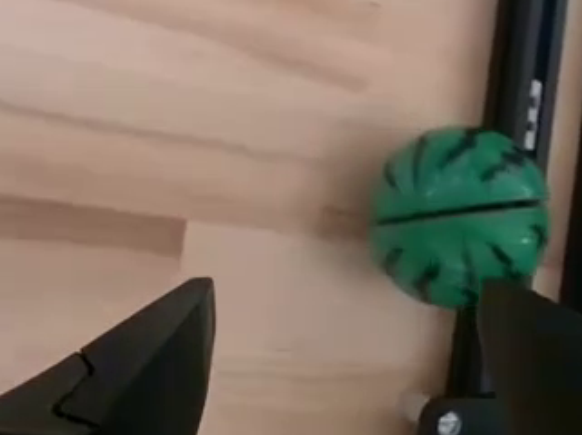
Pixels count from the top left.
Judging by the image, how wide do you think the dark green striped toy ball is?
5.3 centimetres

What is the distance between the camera and the dark green striped toy ball?
17.7 centimetres

